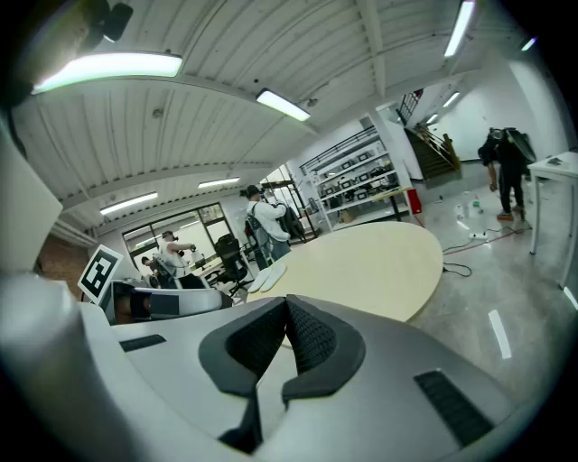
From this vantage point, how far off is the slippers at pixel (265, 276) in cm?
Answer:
86 cm.
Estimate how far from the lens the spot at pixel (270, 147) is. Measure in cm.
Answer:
354 cm.
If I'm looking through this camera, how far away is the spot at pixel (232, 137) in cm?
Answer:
245 cm.
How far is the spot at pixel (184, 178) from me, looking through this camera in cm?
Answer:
296 cm.
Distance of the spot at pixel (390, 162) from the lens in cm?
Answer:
255 cm.
